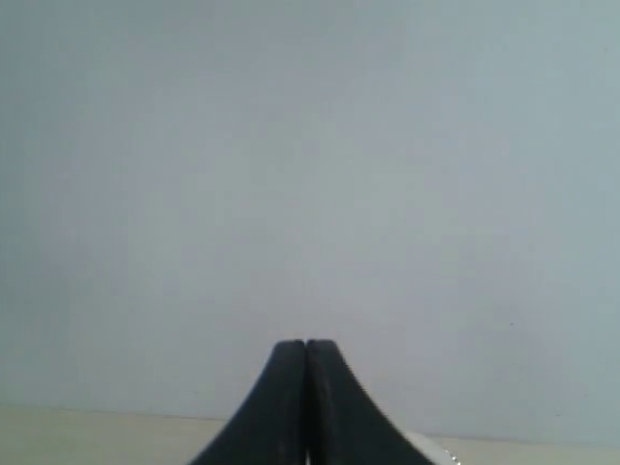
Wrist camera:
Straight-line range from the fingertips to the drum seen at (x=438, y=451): 40.0 cm.
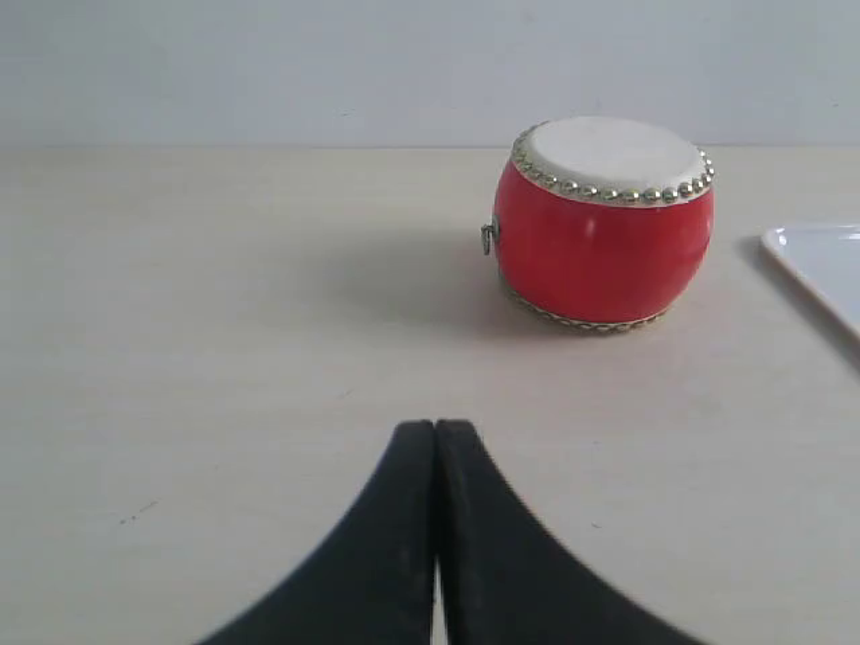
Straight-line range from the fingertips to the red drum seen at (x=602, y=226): 28.3 cm.
